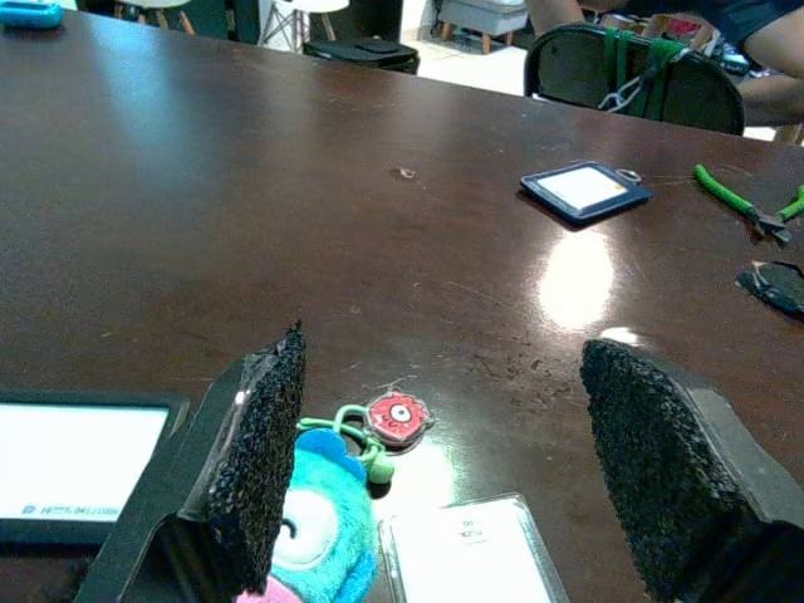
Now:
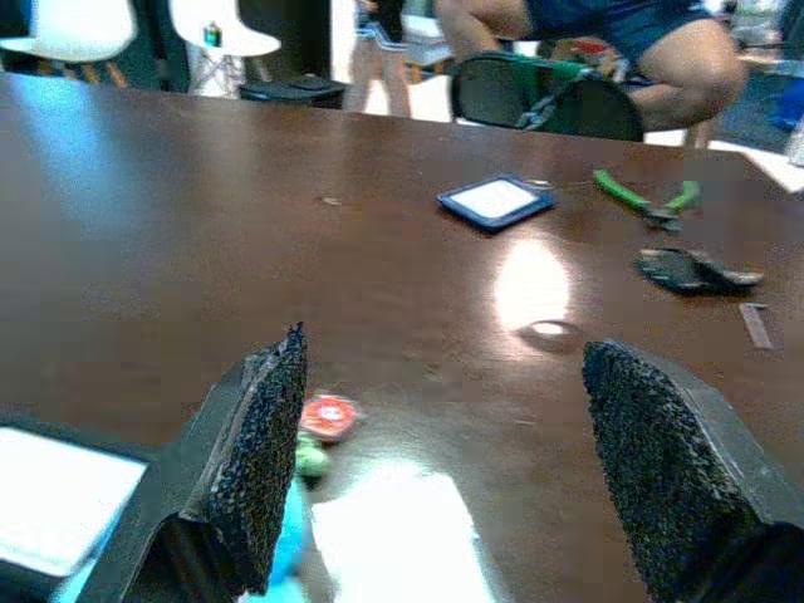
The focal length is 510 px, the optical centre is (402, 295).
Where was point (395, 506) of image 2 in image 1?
[467, 535]
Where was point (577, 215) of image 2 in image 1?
[671, 213]
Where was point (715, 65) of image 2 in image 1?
out of view
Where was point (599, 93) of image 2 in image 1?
[698, 78]
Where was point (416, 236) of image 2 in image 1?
[493, 221]
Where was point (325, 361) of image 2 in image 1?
[390, 351]
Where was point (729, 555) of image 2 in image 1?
on the gripper
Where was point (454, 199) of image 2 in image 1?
[540, 183]
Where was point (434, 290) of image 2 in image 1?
[511, 284]
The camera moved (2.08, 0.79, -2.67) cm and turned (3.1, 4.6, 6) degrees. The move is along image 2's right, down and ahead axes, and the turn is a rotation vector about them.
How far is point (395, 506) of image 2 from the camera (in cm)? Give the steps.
Match in image 1: (467, 535)
Lens distortion: small
Corrected for the turn = (467, 535) rotated by (-3.1, -4.6, -6) degrees = (454, 561)
Shift in x = 454 − 395 = 59 px
Pixels from centre = 454 − 402 = 52 px
Depth = (focal length × move right − pixels from centre × move ahead) / shift = (510 × 2.08 − 52 × (-2.67)) / 59 = (1060.8 − (-138.84)) / 59 = 1199.64 / 59 = 20.3 cm
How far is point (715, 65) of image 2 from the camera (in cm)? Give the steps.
Match in image 1: out of view, so can't triangulate
Depth by eye ≈ 101.0 cm
